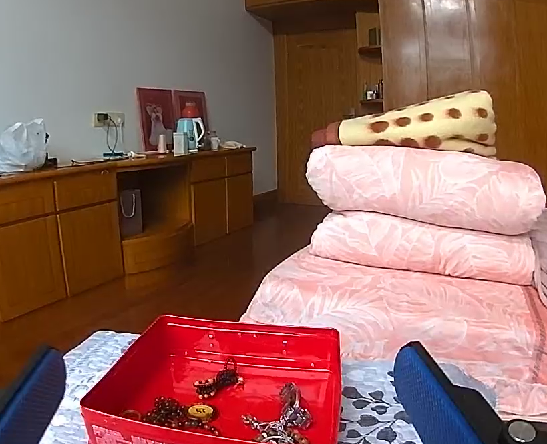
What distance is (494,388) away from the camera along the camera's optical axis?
73.4cm

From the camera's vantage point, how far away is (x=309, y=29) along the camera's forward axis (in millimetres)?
4068

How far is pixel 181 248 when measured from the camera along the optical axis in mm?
2406

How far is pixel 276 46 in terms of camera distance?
168.75 inches

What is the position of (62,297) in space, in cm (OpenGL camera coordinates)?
(-98.3, -35.7, -172.3)

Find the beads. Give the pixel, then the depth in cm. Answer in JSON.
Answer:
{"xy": [177, 413], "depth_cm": 42.6}

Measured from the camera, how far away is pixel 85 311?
1678mm

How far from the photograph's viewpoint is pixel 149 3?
2.62 metres

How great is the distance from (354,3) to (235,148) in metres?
1.90

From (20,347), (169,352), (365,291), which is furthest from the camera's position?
(20,347)

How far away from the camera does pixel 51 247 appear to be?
1652 mm

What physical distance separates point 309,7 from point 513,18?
195.3 cm

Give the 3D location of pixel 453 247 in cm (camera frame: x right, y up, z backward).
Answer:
(46.1, -6.1, -97.6)

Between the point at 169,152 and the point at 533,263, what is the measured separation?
7.130ft

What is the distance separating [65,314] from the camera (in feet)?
5.35

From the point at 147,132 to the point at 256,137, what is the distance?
5.132ft

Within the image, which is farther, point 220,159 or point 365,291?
point 220,159

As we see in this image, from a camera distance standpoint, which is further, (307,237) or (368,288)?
(307,237)
